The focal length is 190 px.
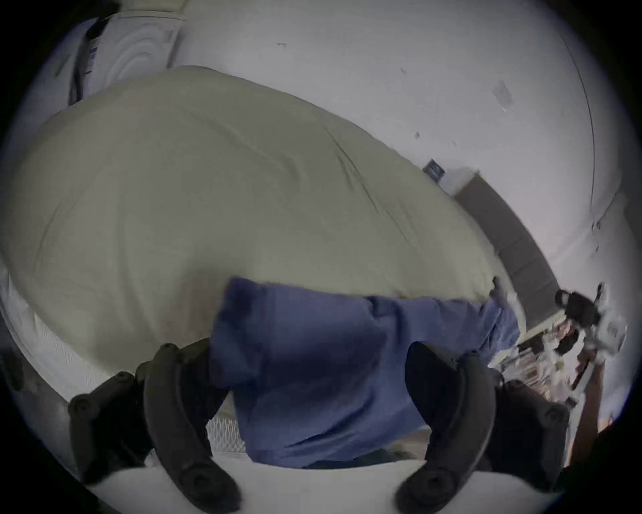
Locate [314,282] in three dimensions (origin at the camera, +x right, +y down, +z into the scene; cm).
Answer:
(-0.6, 2.1, 15.9)

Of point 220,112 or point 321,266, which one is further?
point 220,112

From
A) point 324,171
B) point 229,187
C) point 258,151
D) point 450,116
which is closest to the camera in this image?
point 229,187

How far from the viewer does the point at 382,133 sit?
0.959 m

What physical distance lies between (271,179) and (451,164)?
4.907 feet

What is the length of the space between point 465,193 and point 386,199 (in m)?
1.303

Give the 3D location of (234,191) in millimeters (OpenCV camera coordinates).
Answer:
(-86, -66, 168)

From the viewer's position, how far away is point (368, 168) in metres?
0.396

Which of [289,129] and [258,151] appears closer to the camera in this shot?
[258,151]

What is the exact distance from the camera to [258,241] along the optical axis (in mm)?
153

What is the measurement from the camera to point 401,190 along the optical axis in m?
0.434

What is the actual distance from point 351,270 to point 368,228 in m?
0.080

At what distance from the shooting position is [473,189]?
3.466 ft

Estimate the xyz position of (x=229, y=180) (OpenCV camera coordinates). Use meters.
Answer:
(-0.095, -0.081, 0.172)

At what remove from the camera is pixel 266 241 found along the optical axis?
0.158 m

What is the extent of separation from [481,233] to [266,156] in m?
1.258

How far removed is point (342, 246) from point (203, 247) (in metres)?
0.132

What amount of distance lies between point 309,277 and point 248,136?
0.238 m

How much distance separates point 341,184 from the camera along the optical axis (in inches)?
10.78

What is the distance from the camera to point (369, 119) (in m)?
0.895

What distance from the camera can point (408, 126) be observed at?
91.4 cm

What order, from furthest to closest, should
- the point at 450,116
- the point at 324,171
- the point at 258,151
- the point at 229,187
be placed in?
the point at 450,116 → the point at 324,171 → the point at 258,151 → the point at 229,187

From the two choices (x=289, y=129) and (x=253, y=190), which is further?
(x=289, y=129)
